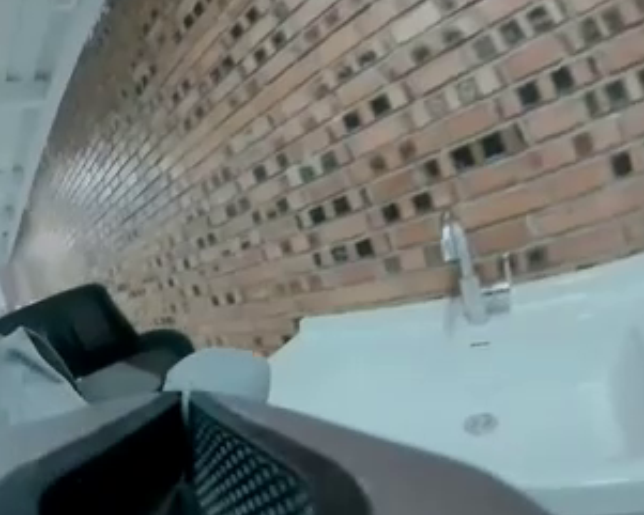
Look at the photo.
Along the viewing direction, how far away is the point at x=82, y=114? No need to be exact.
roughly 1.4 m
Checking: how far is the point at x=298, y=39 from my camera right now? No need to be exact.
roughly 0.8 m
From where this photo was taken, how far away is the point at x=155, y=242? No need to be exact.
roughly 1.4 m
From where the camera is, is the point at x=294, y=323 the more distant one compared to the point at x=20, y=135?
no
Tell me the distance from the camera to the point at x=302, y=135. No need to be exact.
roughly 0.9 m
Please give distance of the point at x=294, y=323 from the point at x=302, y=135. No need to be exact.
roughly 0.6 m
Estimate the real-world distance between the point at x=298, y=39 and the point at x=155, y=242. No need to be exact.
roughly 1.1 m
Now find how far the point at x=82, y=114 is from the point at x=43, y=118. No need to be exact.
roughly 0.8 m
